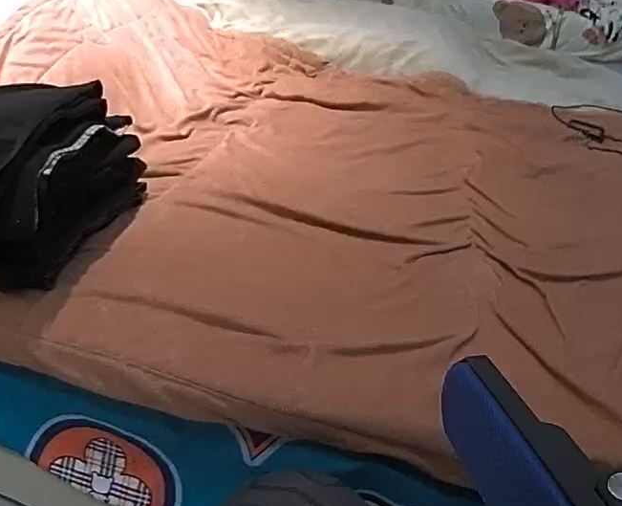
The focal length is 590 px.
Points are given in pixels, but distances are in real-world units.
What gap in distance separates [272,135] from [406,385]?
1.887 feet

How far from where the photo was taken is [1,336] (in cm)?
44.0

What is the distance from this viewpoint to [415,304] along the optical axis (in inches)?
21.98

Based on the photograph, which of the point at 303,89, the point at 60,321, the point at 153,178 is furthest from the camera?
the point at 303,89

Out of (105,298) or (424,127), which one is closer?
(105,298)

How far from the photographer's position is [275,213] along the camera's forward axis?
689 millimetres

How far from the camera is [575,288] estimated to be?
1.978 ft

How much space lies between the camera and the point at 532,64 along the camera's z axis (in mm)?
1602

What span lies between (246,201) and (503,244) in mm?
315

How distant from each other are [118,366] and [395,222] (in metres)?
0.382

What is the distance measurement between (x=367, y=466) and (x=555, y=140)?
77.5cm

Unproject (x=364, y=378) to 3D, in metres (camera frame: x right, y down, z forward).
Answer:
(0.045, 0.100, 0.461)

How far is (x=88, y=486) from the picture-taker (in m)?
0.528

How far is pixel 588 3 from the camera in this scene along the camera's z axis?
182.0 centimetres

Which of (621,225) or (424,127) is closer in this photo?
(621,225)

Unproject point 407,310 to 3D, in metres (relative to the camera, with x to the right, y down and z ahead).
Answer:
(0.092, 0.055, 0.546)

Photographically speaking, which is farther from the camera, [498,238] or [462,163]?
[462,163]

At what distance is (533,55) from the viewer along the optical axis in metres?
1.607

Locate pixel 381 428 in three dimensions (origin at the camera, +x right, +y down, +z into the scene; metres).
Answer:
(0.057, 0.133, 0.432)

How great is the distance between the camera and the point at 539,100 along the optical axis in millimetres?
1308

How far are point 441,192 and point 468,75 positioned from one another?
2.104 ft

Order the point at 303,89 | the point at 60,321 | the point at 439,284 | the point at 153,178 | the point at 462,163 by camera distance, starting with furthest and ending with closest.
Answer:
the point at 303,89, the point at 462,163, the point at 153,178, the point at 439,284, the point at 60,321

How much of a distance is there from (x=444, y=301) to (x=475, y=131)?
1.782 ft
